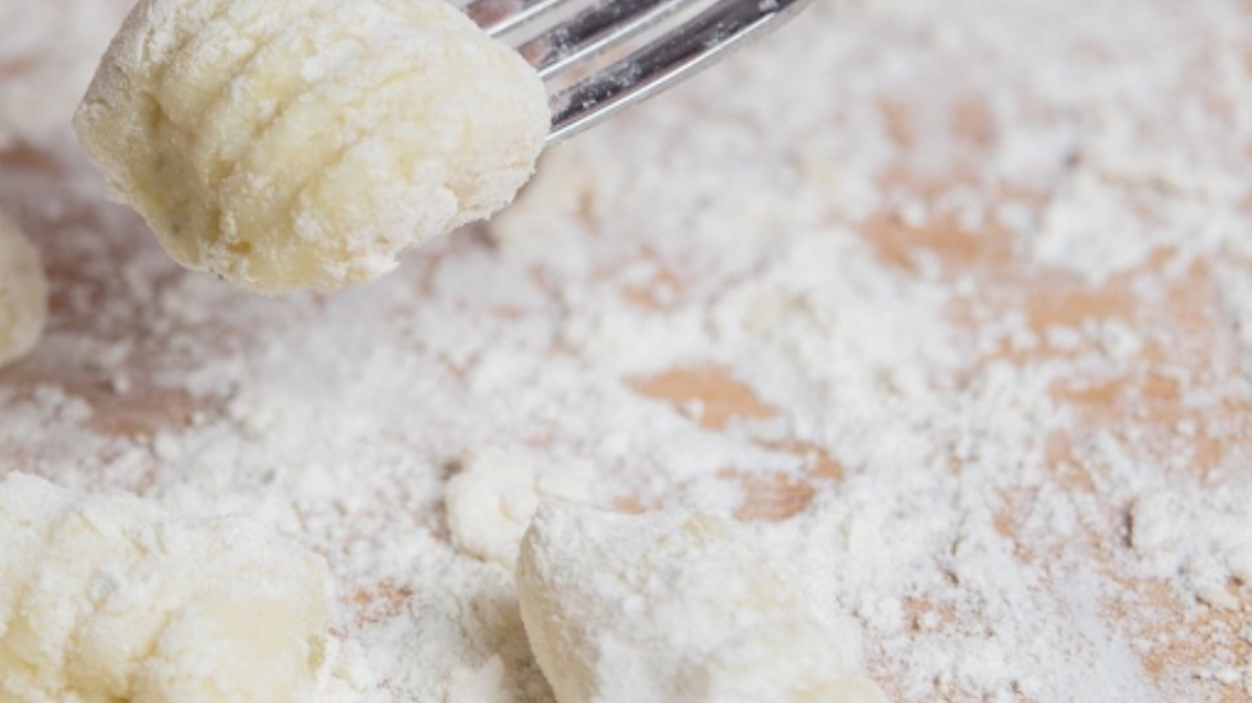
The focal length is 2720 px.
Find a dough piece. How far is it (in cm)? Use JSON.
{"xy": [307, 106], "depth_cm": 17.0}
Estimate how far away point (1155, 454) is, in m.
0.199
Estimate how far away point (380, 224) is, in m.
0.170
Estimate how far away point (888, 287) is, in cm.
21.5
